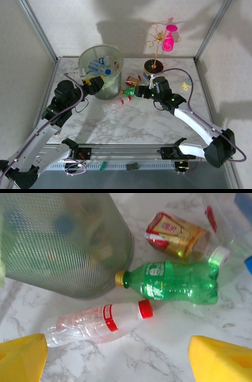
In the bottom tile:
Jaw opening for the green bottle at (x=177, y=282)?
[A] 5.9 cm [B] 10.3 cm
[A]
Between the green bottle at (x=177, y=282) and the red-label bottle at (x=175, y=236), what's the distance?
[A] 1.8 cm [B] 3.7 cm [C] 7.6 cm [D] 0.9 cm
[C]
What length does the green bottle at (x=177, y=282) have?
[A] 15.6 cm [B] 8.0 cm [C] 4.1 cm
[A]
Depth of the red-label bottle at (x=175, y=236) from the viewer?
[A] 27.4 cm [B] 9.1 cm [C] 15.8 cm
[A]
